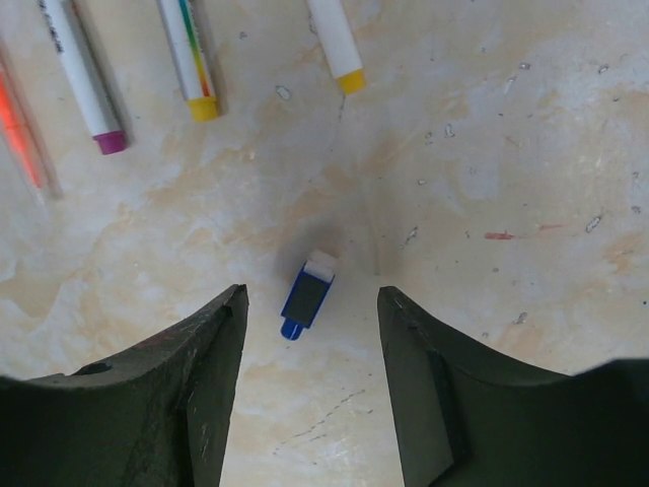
### For someone facing the lens head-on, which arm, right or left, could reach the cap seen at <204, 111> without crossing their body?
a. right
b. left
a. right

### If this photo were rotated 180 degrees, would the cap seen at <204, 111> end up right of centre?
a. no
b. yes
b. yes

